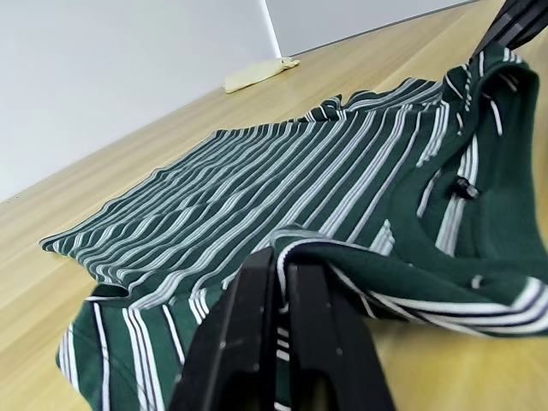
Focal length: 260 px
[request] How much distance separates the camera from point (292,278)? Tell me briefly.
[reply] Maybe 7.3cm.
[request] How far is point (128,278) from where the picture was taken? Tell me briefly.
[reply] Depth: 18.7cm.
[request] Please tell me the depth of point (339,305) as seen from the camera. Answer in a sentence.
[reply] I'd say 6.6cm.
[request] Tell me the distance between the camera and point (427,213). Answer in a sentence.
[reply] It's about 15.1cm away.
